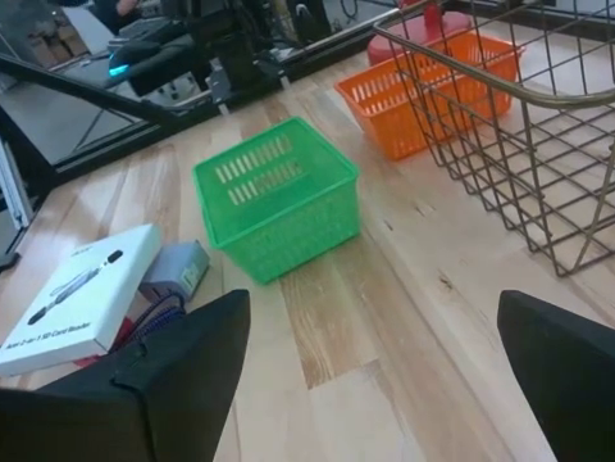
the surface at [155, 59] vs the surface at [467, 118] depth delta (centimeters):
58.2
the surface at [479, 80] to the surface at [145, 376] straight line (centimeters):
18.4
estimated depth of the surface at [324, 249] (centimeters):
31.7
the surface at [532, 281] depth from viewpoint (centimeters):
23.3
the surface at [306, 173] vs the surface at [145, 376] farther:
surface at [306, 173]
